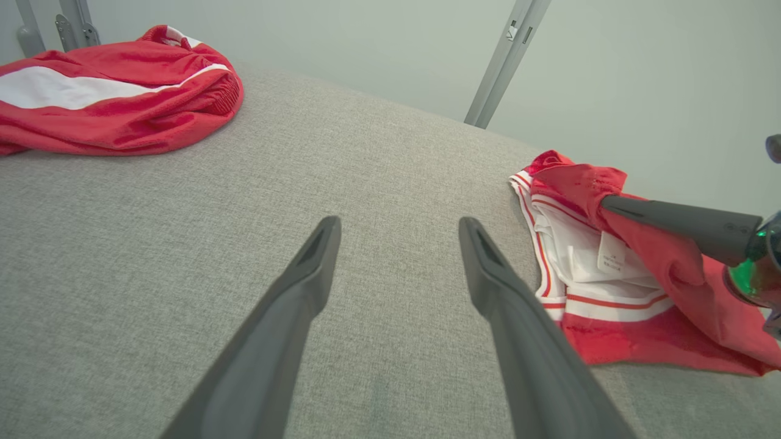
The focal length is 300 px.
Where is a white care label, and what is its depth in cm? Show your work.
Position in the image: (611, 255)
Endpoints: (609, 273), (614, 236)
Size in pixels = sqrt((614 - 609)^2 + (273 - 236)^2) = 37 px
True size: about 2.9 cm
Depth = focal length * true size / size in pixels = 300 * 2.9 / 37 = 23.5 cm
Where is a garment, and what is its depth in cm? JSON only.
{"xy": [131, 98], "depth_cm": 24.0}
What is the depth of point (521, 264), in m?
0.25
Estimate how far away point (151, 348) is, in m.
0.15
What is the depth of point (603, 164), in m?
0.83
